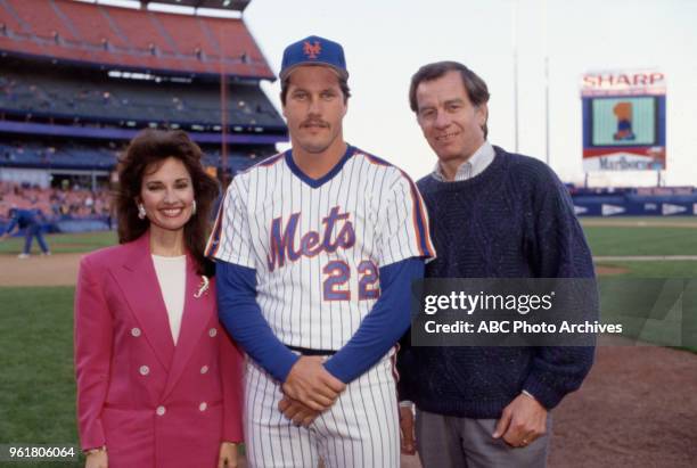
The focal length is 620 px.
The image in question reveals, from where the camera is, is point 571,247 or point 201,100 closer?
point 571,247

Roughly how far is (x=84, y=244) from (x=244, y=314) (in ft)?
69.6

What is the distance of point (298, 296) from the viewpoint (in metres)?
2.02

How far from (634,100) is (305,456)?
4018 cm

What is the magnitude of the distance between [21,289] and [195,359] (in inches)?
398

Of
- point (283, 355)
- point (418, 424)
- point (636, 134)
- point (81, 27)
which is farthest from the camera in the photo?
point (81, 27)

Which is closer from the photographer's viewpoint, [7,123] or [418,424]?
[418,424]

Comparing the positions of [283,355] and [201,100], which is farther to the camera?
[201,100]

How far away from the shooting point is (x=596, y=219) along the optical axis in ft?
116

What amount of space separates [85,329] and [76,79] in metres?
48.3

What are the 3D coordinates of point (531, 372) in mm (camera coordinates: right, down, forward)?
(625, 475, 2117)

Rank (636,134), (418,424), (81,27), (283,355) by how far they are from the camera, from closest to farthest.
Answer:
1. (283,355)
2. (418,424)
3. (636,134)
4. (81,27)

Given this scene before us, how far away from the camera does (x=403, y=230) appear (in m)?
2.01

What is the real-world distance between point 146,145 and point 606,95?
39.7m

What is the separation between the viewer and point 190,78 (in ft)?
159

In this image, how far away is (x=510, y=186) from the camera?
218 cm

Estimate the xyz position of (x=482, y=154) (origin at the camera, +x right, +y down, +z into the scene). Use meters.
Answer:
(0.49, -0.29, 2.26)

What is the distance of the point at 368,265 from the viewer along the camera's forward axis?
2053mm

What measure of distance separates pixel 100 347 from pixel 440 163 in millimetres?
1419

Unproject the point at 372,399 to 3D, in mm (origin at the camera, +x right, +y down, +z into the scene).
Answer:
(80, 538, 2018)

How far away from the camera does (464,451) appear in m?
2.24

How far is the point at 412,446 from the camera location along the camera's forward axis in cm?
251

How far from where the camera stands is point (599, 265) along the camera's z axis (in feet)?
42.1
